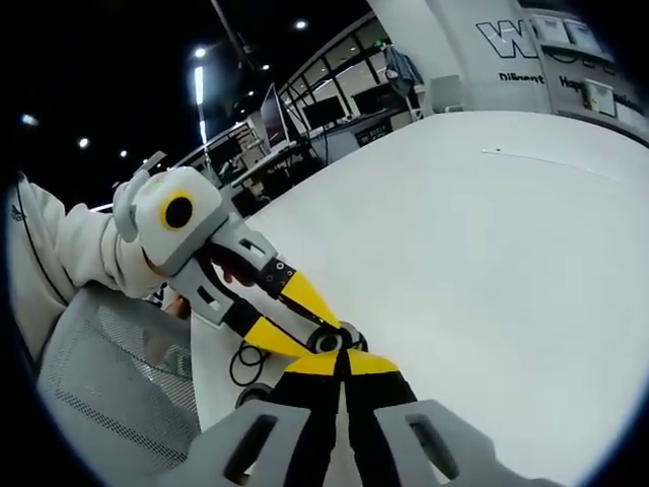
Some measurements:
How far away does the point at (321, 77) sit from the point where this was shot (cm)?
345.7 cm

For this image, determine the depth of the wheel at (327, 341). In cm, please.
13.7 cm

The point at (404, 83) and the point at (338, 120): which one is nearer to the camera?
the point at (404, 83)

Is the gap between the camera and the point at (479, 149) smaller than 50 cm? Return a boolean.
true

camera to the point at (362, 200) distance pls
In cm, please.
33.8 cm

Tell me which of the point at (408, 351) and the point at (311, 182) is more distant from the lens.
the point at (311, 182)

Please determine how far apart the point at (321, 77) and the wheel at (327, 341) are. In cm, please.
496.5 cm

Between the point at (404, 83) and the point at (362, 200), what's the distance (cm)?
229.2 cm

